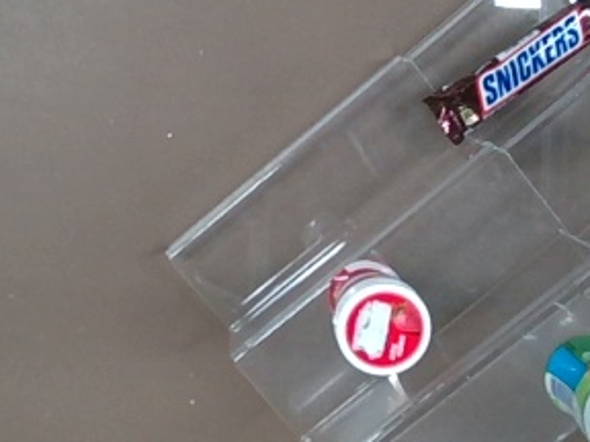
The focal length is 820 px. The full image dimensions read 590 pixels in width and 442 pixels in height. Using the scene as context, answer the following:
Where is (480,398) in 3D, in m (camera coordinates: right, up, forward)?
(0.115, -0.111, 0.516)

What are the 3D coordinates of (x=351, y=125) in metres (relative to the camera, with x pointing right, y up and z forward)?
(0.041, 0.070, 0.599)

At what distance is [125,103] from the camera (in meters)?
0.595

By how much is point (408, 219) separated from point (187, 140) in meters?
0.174

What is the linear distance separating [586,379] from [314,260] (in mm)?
238

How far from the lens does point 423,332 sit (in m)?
0.421

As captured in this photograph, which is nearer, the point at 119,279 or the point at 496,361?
the point at 496,361

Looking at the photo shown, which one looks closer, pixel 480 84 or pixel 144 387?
pixel 480 84

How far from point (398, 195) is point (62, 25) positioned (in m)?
0.277

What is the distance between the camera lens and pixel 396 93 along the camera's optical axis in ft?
1.952

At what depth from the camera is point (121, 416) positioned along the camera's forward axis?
628 mm

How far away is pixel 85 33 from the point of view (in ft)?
1.925

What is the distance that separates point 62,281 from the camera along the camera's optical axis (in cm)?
61.4

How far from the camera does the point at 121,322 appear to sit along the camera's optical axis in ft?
2.028

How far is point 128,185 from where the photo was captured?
1.981 ft

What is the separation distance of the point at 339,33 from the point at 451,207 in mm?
152

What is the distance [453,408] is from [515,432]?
44 mm

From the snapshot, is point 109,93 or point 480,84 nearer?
point 480,84

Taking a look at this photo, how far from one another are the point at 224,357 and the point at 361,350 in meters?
0.226

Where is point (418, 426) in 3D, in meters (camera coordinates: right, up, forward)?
(0.079, -0.132, 0.526)

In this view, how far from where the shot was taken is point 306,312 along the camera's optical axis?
598 mm
